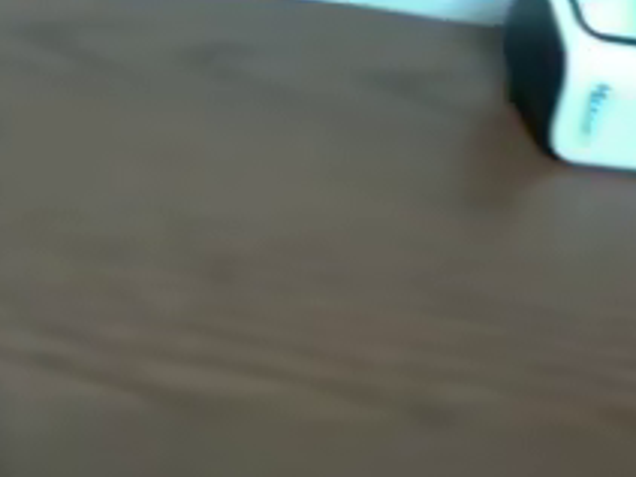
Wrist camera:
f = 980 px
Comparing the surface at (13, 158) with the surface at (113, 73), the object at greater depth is the surface at (113, 73).
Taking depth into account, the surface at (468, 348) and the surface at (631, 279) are 10.5 cm apart.
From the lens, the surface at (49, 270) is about 37.0 cm away.
